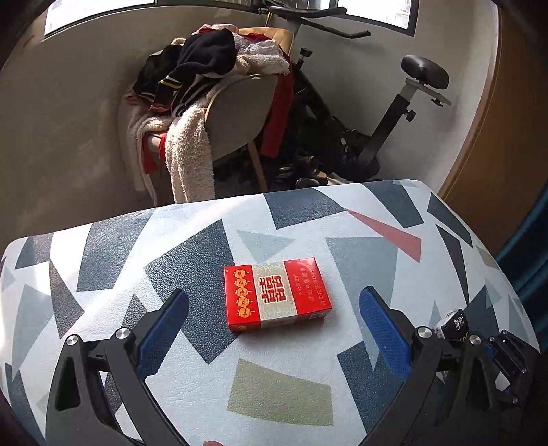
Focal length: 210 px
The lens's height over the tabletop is 185 mm.
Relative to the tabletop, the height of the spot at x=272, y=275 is 23 mm.
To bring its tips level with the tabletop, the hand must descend 66 mm.
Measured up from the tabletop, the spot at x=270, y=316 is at 22 mm.
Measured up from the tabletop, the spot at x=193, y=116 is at 35 mm.
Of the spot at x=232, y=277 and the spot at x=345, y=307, the spot at x=345, y=307 is lower.
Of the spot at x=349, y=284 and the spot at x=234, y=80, the spot at x=234, y=80 is higher.
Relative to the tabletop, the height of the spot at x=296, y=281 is 23 mm.
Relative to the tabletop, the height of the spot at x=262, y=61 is 167 mm.
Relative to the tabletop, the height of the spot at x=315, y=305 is 23 mm.
